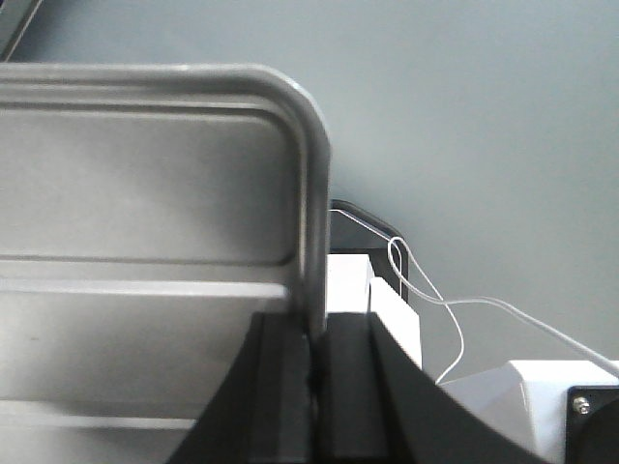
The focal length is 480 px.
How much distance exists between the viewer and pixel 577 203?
1.063 meters

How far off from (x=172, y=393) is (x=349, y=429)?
0.229ft

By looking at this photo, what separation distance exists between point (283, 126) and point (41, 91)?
0.053 metres

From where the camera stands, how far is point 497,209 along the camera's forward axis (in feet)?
3.376

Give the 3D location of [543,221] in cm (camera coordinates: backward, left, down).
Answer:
(-104.4, -50.7, 1.1)

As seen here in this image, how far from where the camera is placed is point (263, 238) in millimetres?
116

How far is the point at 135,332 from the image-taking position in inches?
4.76

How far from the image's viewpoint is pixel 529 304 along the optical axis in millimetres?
1100

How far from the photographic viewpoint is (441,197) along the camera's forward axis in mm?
1023

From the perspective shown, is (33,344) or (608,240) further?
(608,240)

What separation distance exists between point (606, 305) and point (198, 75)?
127.9 centimetres

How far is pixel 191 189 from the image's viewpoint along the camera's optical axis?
0.368 feet

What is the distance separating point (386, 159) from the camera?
1.008 m

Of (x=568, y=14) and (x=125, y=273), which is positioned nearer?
(x=125, y=273)

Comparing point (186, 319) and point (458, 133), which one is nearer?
point (186, 319)

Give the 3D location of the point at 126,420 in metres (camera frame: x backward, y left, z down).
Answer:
(-0.135, 0.052, 0.058)

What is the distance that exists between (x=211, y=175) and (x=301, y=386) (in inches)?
2.02

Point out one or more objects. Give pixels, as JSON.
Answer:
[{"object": "thin white cable", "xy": [455, 302]}]
